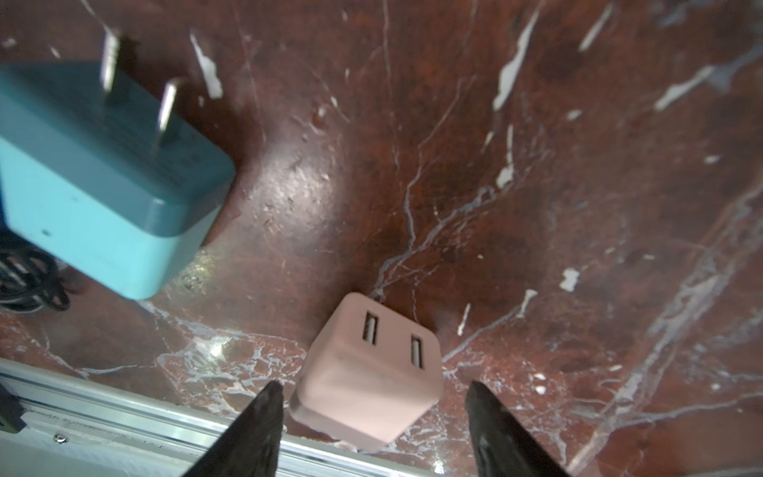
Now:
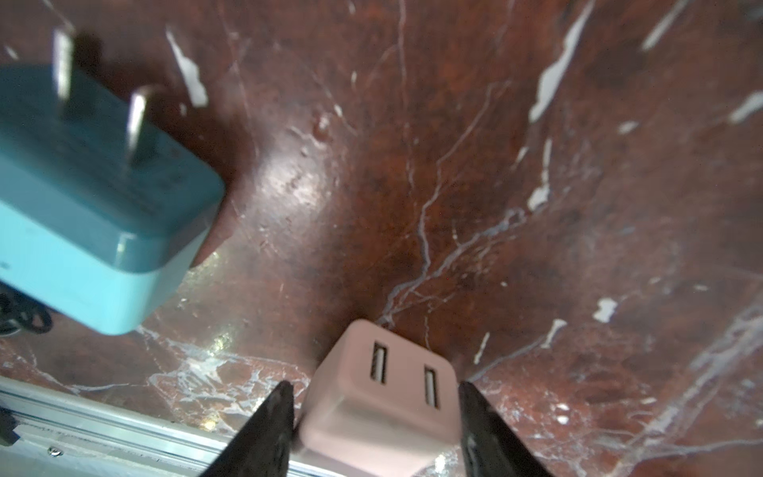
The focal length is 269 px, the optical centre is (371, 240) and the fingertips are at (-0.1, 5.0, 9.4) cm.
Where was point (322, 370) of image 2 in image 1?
[319, 340]
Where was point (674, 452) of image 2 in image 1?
[643, 419]
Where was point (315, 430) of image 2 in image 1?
[314, 387]
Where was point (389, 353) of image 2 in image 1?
[380, 321]
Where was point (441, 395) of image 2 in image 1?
[426, 359]
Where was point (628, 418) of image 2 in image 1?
[598, 386]
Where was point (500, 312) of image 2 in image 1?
[478, 284]
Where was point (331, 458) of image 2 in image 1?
[327, 417]
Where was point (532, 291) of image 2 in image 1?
[505, 263]
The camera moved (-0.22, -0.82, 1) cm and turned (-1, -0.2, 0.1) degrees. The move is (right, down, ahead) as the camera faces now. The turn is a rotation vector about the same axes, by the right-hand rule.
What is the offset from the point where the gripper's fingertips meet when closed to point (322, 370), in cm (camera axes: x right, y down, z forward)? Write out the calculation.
Same point in image 1: (319, 340)
Lens distortion: small
Without the rotation = (319, 340) rotated by (1, 0.2, -0.1) degrees = (320, 335)
Shift in y = 335 - 370 = -35 px
Pixels from centre = 335 - 240 = 95 px
Depth = (focal length * move down - pixels from centre * move ahead) / shift = (269 * (-0.82) - 95 * 1) / (-35) = (-220.58 - 95) / (-35) = -315.58 / (-35) = 9.0 cm
Right of the camera ≈ -1.6 cm
Down from the camera ≈ 4.1 cm
Offset = (right, down, depth) - fingertips = (-1.6, 4.1, 9.0) - (-0.1, 5.0, 9.4) = (-1.5, -0.9, -0.4) cm
Is that point where the fingertips would close? maybe
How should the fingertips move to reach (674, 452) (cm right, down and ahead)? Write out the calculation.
Same point in image 1: (643, 419)
Lens distortion: small
Without the rotation = (643, 419) rotated by (1, 0.2, -0.1) degrees = (642, 412)
Shift in y = 412 - 452 = -40 px
Pixels from centre = 412 - 240 = 172 px
Depth = (focal length * move down - pixels from centre * move ahead) / shift = (269 * (-0.82) - 172 * 1) / (-40) = (-220.58 - 172) / (-40) = -392.58 / (-40) = 9.8 cm
Right of the camera ≈ 11.1 cm
Down from the camera ≈ 7.2 cm
Offset = (right, down, depth) - fingertips = (11.1, 7.2, 9.8) - (-0.1, 5.0, 9.4) = (11.2, 2.2, 0.4) cm
Is that point where the fingertips would close? no
